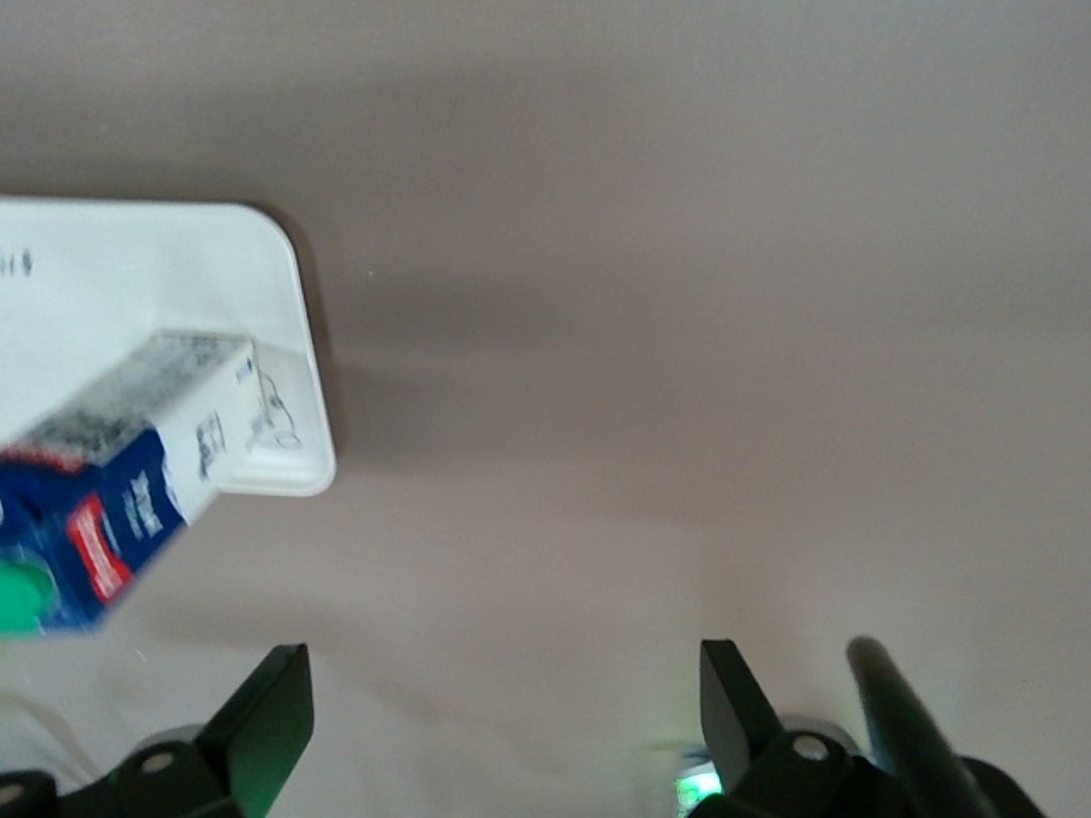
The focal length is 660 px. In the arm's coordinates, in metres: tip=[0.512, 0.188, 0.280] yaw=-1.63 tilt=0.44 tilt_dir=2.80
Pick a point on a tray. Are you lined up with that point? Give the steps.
Tray: at (154, 292)
Spot straight below the gripper: (586, 273)
Offset right in the image ≈ -0.290 m
Offset up in the image ≈ -0.019 m
Image right, in the arm's axes = (cos(yaw), sin(yaw)) = (cos(-1.63), sin(-1.63)) = (-0.059, -0.998)
Image up, in the arm's axes = (-sin(yaw), cos(yaw)) = (0.998, -0.059)
Move = offset right × image right + offset up × image up = -0.290 × (-0.059, -0.998) + (-0.019) × (0.998, -0.059) = (-0.002, 0.291) m
Goal = tip + move = (0.512, 0.188) + (-0.002, 0.291) = (0.510, 0.479) m
Distance to move = √((-0.002)² + 0.291²) = 0.291 m
Lined up (within 0.02 m)? 0.291 ≥ 0.02, so no
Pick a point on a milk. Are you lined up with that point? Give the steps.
Milk: at (118, 495)
Spot straight below the gripper: (586, 273)
Offset right in the image ≈ -0.229 m
Offset up in the image ≈ -0.074 m
Image right, in the arm's axes = (cos(yaw), sin(yaw)) = (cos(-1.63), sin(-1.63)) = (-0.059, -0.998)
Image up, in the arm's axes = (-sin(yaw), cos(yaw)) = (0.998, -0.059)
Move = offset right × image right + offset up × image up = -0.229 × (-0.059, -0.998) + (-0.074) × (0.998, -0.059) = (-0.060, 0.233) m
Goal = tip + move = (0.512, 0.188) + (-0.060, 0.233) = (0.452, 0.421) m
Distance to move = √((-0.060)² + 0.233²) = 0.241 m
Lined up (within 0.02 m)? 0.241 ≥ 0.02, so no
